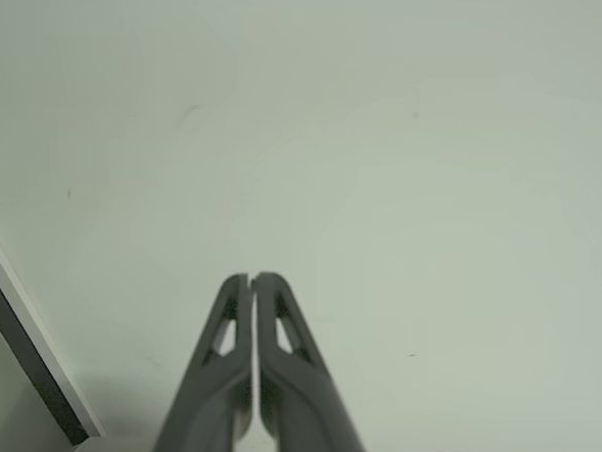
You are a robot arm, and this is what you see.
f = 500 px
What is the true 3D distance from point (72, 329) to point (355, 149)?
Approximately 19.3 inches
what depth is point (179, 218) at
Approximately 24.1 inches
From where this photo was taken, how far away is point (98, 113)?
Approximately 21.1 inches
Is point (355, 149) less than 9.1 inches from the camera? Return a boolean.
False
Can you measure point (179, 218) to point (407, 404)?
Approximately 18.4 inches
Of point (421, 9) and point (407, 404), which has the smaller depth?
Point (421, 9)
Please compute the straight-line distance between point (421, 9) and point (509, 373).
Approximately 21.0 inches
